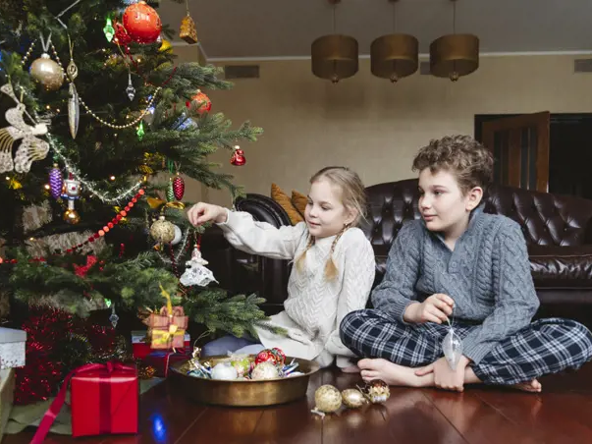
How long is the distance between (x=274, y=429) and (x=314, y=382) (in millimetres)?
475

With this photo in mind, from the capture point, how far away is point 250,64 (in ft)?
20.2

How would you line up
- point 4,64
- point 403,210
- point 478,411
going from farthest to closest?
point 403,210 → point 478,411 → point 4,64

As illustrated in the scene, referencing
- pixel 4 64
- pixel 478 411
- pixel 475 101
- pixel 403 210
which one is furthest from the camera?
pixel 475 101

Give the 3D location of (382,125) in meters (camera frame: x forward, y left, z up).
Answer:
(6.15, -0.98, 1.09)

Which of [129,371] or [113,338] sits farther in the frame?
[113,338]

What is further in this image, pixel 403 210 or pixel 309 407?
pixel 403 210

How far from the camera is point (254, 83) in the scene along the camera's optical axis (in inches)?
244

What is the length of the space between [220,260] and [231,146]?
117cm

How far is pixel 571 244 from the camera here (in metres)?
3.38

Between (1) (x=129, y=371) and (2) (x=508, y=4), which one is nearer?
(1) (x=129, y=371)

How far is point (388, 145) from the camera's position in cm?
615

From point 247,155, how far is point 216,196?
60cm

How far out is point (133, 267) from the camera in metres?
1.33

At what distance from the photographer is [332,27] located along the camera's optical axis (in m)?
5.27

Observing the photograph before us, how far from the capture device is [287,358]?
1613 mm

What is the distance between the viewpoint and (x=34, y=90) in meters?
1.25

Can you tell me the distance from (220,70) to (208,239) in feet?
3.54

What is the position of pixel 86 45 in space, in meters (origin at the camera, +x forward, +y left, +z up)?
(1.48, 0.57, 0.48)

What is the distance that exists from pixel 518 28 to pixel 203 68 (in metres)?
4.73

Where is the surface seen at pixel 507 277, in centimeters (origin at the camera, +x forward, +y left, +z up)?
(160, -62, -16)

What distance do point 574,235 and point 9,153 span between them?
3.23 m

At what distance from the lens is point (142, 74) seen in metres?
1.50
